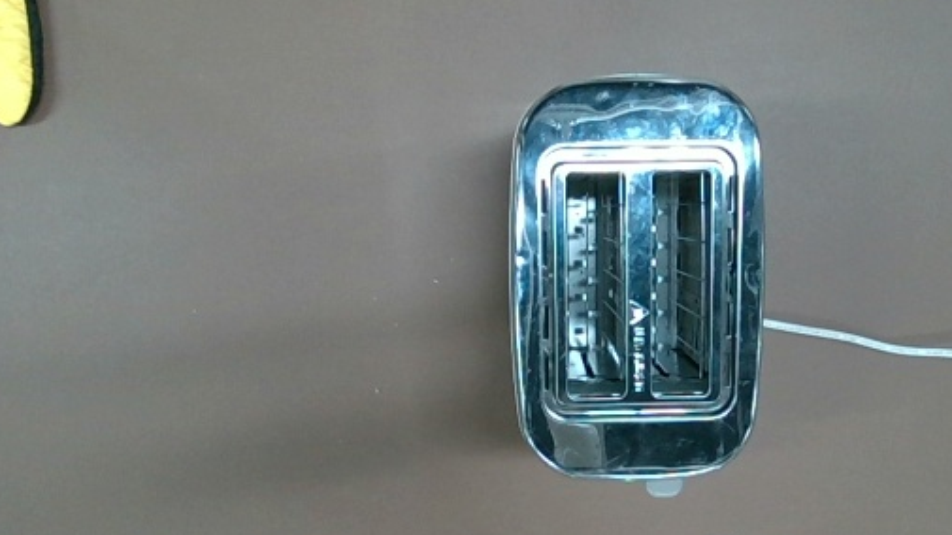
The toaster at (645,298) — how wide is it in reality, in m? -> 0.15
